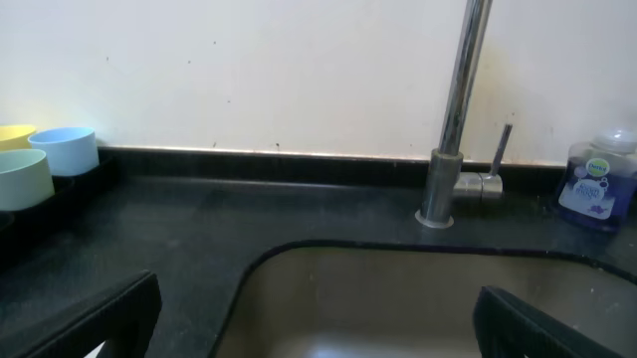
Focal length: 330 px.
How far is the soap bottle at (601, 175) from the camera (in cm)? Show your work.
Real span: about 12.3 cm
Opposite edges: (586, 226), (614, 132)
Span in the image = sqrt((614 - 586)^2 + (226 - 132)^2) = 98 px
Distance from the camera = focal length * real span / span in the image = 330 * 12.3 / 98 = 41.4 cm
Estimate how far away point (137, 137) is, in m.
0.53
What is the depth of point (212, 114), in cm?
50.3
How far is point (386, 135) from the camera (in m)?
0.49
